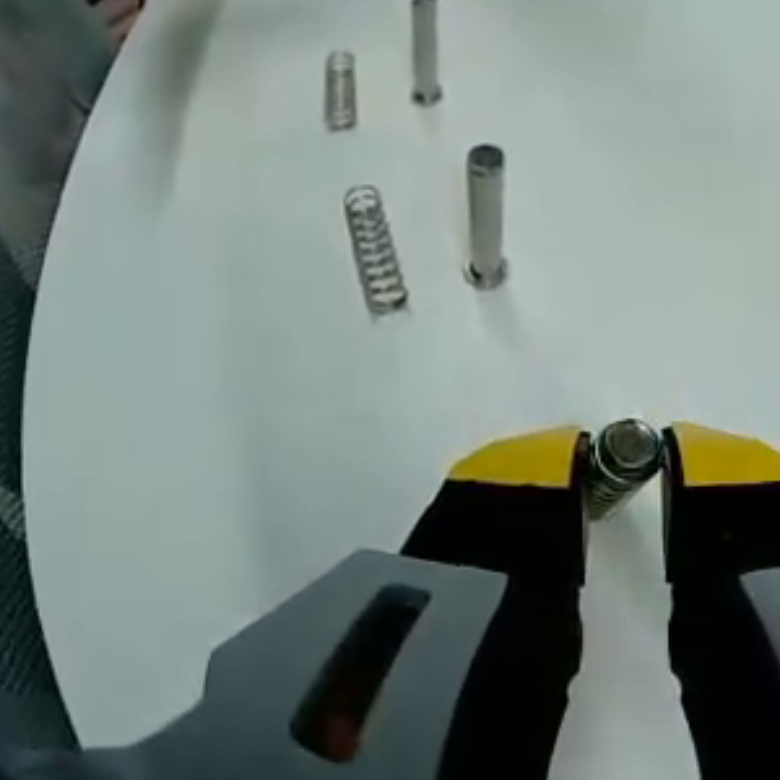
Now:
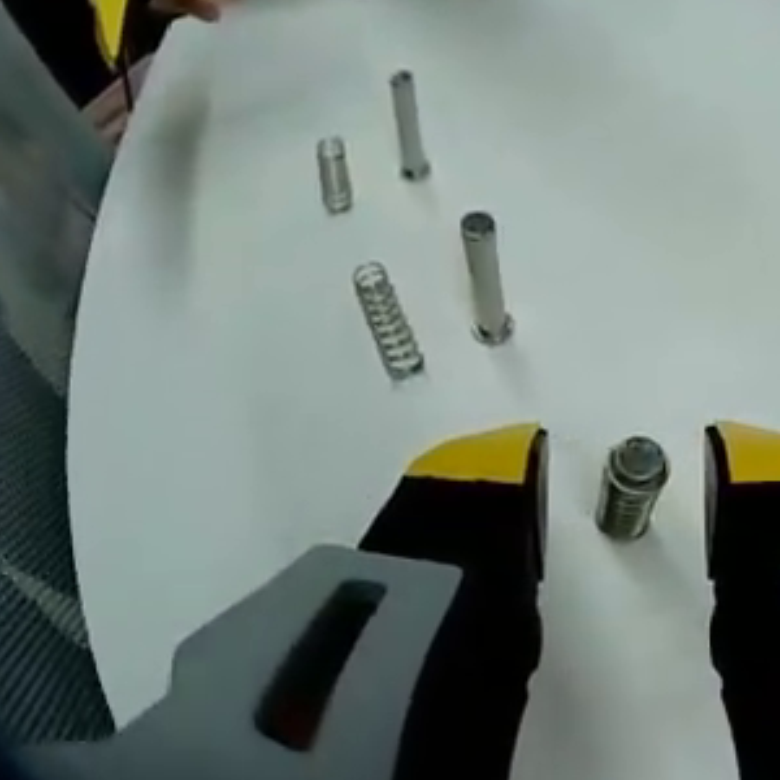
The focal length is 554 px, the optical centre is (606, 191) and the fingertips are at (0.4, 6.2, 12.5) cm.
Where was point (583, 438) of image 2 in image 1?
[569, 401]
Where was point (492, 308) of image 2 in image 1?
[488, 248]
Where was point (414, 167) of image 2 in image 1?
[426, 91]
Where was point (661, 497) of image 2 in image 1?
[644, 487]
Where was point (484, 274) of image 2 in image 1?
[485, 211]
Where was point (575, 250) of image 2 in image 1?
[584, 198]
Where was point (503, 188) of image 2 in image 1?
[514, 119]
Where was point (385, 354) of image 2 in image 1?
[368, 285]
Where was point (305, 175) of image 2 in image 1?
[310, 87]
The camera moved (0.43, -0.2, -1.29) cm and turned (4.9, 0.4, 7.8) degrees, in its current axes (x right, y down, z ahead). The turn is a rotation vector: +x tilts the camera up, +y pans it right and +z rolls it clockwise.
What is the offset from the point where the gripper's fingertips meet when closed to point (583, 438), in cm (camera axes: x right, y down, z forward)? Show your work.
In image 1: (569, 401)
Lens distortion: too large to triangulate
Depth ≈ 17.9 cm
Right of the camera ≈ -0.8 cm
Down from the camera ≈ 8.6 cm
From the fingertips = (right, down, depth) − fingertips = (-0.8, 8.6, 17.9) − (0.4, 6.2, 12.5) = (-1.2, 2.4, 5.4) cm
Would the fingertips close on that exact spot? no
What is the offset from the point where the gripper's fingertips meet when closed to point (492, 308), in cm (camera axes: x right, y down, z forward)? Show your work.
In image 1: (488, 248)
Lens distortion: small
Corrected for the turn = (488, 248) rotated by (-4.9, -0.4, -7.8) degrees = (495, 312)
Parallax in y = 312 − 308 = 4 px, too small to triangulate
Depth ≈ 19.8 cm
Right of the camera ≈ -4.2 cm
Down from the camera ≈ 4.3 cm
From the fingertips = (right, down, depth) − fingertips = (-4.2, 4.3, 19.8) − (0.4, 6.2, 12.5) = (-4.6, -1.9, 7.3) cm
Would the fingertips close on that exact spot? no
